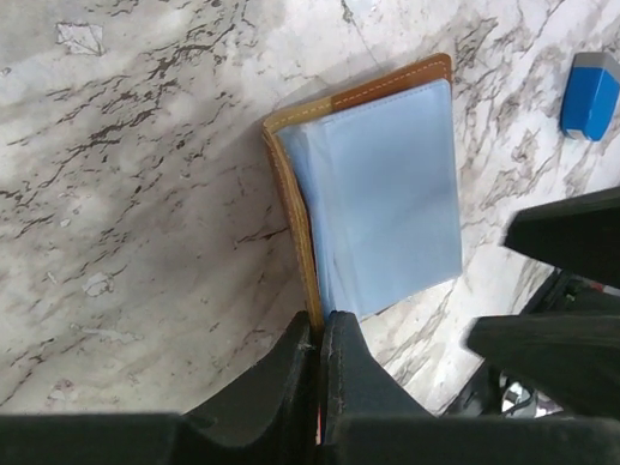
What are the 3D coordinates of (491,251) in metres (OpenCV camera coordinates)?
(0.115, 0.012, 0.322)

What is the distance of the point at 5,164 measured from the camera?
0.450 ft

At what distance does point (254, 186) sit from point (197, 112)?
3.4cm

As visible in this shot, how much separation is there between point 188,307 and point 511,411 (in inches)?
11.75

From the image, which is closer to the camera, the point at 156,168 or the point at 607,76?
the point at 156,168

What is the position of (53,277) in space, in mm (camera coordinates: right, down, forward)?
(-72, 13, 150)

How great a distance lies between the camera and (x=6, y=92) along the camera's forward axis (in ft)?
0.440

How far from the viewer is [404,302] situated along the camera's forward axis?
270mm

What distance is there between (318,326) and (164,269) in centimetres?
6.4

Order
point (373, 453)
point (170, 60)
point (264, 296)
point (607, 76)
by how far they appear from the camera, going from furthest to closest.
1. point (607, 76)
2. point (264, 296)
3. point (170, 60)
4. point (373, 453)

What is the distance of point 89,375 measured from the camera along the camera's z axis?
0.163 metres

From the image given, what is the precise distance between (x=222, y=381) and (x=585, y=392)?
127mm

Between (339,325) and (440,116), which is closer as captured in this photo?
(339,325)

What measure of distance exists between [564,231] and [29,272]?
16.5 centimetres

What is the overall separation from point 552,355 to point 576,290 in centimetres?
30.2

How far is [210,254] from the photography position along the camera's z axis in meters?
0.183

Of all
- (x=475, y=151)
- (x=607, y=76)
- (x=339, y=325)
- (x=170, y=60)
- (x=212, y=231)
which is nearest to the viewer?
(x=339, y=325)

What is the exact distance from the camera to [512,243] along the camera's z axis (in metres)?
0.185

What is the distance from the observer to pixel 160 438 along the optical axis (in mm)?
33

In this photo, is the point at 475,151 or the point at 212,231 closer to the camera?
the point at 212,231

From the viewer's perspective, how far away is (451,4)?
24.1cm

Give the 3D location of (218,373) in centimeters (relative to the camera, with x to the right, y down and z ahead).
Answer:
(-3.4, 5.4, 19.7)

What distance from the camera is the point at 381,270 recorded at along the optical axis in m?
0.215
